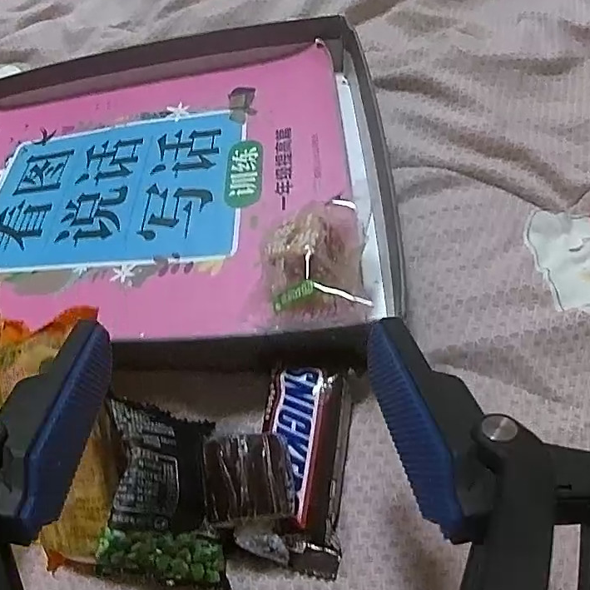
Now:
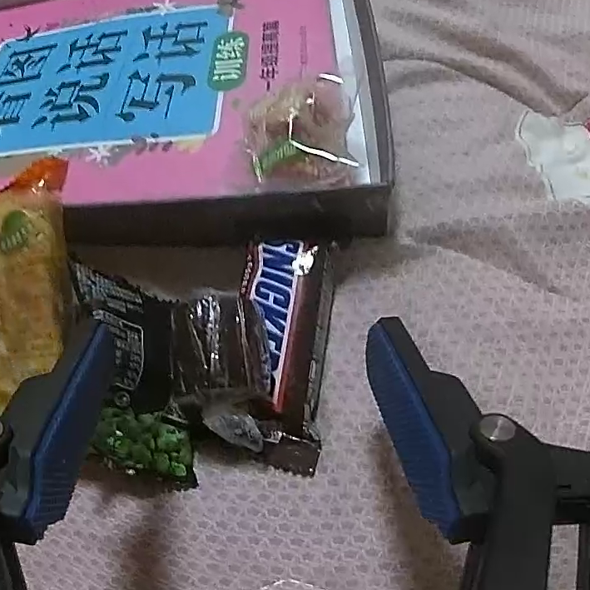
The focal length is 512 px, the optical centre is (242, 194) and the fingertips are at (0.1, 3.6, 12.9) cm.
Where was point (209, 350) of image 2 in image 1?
[238, 484]
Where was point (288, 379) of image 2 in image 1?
[311, 499]
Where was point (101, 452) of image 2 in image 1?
[143, 567]
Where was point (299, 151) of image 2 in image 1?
[316, 290]
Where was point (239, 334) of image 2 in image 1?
[265, 468]
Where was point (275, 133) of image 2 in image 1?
[292, 272]
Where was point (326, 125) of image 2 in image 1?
[341, 255]
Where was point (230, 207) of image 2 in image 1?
[253, 342]
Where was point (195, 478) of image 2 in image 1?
[227, 583]
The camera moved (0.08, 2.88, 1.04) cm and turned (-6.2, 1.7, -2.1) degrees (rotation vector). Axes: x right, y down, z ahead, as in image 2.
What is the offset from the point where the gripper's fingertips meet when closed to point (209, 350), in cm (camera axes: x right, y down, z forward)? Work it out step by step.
Match in image 1: (238, 484)
Lens distortion: too large to triangulate
Depth ≈ 13.2 cm
Right of the camera = (x − centre x) × depth ÷ focal length = (209 − 242) × 13.2 ÷ 512 = -0.9 cm
Down from the camera = (y − centre y) × depth ÷ focal length = (350 − 194) × 13.2 ÷ 512 = 4.0 cm
Offset = (right, down, depth) − fingertips = (-0.9, 4.0, 13.2) − (0.1, 3.6, 12.9) = (-1.0, 0.4, 0.3) cm
Between the fingers? yes
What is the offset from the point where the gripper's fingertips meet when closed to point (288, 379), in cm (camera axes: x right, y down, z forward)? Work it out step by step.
Match in image 1: (311, 499)
Lens distortion: too large to triangulate
Depth ≈ 14.5 cm
Right of the camera ≈ 1.4 cm
Down from the camera ≈ 5.5 cm
Offset = (right, down, depth) − fingertips = (1.4, 5.5, 14.5) − (0.1, 3.6, 12.9) = (1.3, 1.9, 1.6) cm
Between the fingers? no
